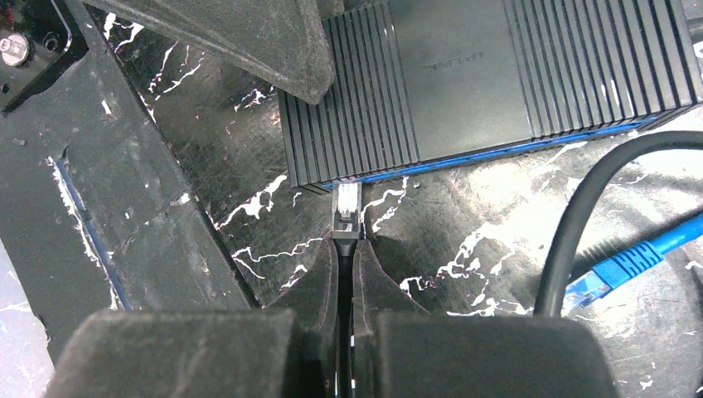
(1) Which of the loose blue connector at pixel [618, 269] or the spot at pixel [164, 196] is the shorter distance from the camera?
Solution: the loose blue connector at pixel [618, 269]
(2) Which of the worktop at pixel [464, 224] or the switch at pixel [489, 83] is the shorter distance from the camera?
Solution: the switch
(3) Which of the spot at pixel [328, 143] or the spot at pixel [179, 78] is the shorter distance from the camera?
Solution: the spot at pixel [328, 143]
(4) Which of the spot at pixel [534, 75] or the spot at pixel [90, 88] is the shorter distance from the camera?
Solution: the spot at pixel [534, 75]
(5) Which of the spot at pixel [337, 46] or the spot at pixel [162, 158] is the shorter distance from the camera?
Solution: the spot at pixel [337, 46]
